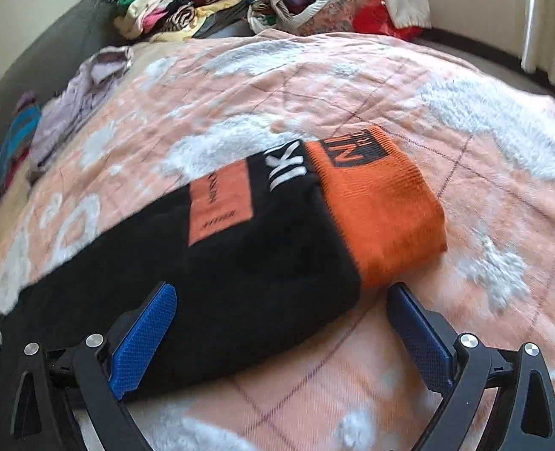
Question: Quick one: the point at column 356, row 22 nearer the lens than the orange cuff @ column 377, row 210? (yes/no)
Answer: No

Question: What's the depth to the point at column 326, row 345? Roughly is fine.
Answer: 9 cm

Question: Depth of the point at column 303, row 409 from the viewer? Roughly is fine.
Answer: 8 cm

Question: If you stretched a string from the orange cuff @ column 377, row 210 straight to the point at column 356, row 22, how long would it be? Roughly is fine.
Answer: 128 cm

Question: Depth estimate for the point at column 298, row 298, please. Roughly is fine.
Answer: 9 cm

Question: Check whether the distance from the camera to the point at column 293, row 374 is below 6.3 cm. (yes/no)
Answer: No

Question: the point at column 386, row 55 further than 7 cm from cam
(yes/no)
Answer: Yes

